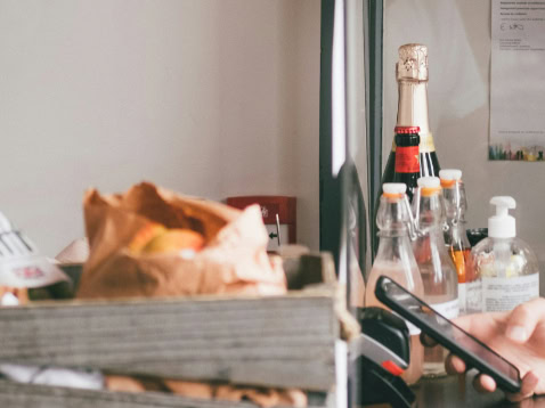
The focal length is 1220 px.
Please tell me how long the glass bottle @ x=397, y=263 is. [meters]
0.19
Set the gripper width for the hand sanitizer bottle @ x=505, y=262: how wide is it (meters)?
0.06
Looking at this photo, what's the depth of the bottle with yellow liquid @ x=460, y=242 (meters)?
1.29
